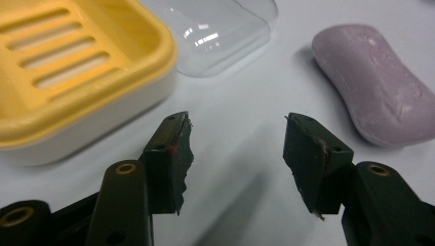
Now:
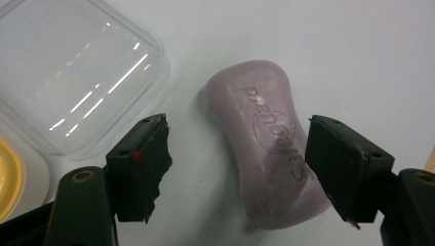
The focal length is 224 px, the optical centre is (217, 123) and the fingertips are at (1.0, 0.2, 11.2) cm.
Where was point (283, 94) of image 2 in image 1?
[388, 44]
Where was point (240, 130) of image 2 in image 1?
[358, 60]
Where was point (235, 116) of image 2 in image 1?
[351, 51]
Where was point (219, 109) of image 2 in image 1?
[333, 47]
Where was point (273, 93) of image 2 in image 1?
[381, 40]
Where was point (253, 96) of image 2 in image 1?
[365, 39]
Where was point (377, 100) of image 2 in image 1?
out of view
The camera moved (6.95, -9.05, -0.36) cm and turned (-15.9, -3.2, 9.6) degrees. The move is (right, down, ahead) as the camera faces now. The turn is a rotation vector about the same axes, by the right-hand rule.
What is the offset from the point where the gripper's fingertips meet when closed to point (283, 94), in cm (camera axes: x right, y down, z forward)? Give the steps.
In image 1: (388, 44)
Lens distortion: small
With the camera's turn undone = (388, 44) rotated by (15.9, 3.2, -9.6) degrees = (418, -80)
Parallax in y = -80 - 94 = -174 px
Pixels from centre = -80 - 123 = -203 px
Depth = (focal length · move down - pixels from centre · move ahead) / parallax = (224 · (-9.05) - (-203) · (-0.36)) / (-174) = (-2027.2 - 73.08) / (-174) = -2100.28 / (-174) = 12.1 cm
Right of the camera = (x - centre x) · depth / focal length = (283 - 217) · 12.1 / 224 = 3.6 cm
Down from the camera = (y - centre y) · depth / focal length = (94 - 123) · 12.1 / 224 = -1.6 cm
From the fingertips = (right, down, depth) - fingertips = (3.6, -1.6, 12.1) - (1.0, 0.2, 11.2) = (2.6, -1.8, 0.9) cm
Between the fingers? maybe
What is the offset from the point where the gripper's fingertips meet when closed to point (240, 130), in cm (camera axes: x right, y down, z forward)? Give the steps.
In image 1: (358, 60)
Lens distortion: small
With the camera's turn undone = (358, 60) rotated by (15.9, 3.2, -9.6) degrees = (379, -49)
Parallax in y = -49 - 130 = -179 px
Pixels from centre = -49 - 123 = -172 px
Depth = (focal length · move down - pixels from centre · move ahead) / parallax = (224 · (-9.05) - (-172) · (-0.36)) / (-179) = (-2027.2 - 61.92) / (-179) = -2089.12 / (-179) = 11.7 cm
Right of the camera = (x - centre x) · depth / focal length = (240 - 217) · 11.7 / 224 = 1.2 cm
Down from the camera = (y - centre y) · depth / focal length = (130 - 123) · 11.7 / 224 = 0.4 cm
From the fingertips = (right, down, depth) - fingertips = (1.2, 0.4, 11.7) - (1.0, 0.2, 11.2) = (0.2, 0.2, 0.5) cm
Between the fingers? yes
